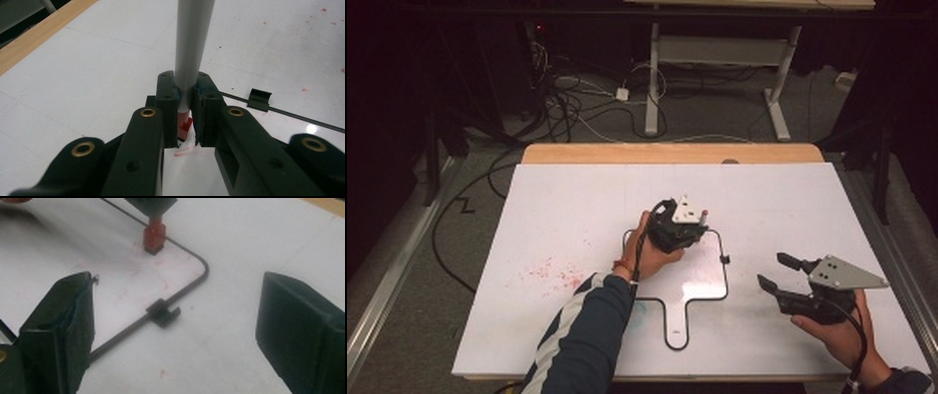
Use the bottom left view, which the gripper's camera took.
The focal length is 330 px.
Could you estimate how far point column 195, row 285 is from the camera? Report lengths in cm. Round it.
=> 26 cm
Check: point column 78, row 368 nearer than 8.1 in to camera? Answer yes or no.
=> yes
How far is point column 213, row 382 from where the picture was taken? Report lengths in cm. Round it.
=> 20 cm
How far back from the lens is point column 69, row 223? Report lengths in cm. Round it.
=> 29 cm
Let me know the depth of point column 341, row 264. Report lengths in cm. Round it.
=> 33 cm
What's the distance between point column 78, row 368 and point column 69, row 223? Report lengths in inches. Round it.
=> 9 in
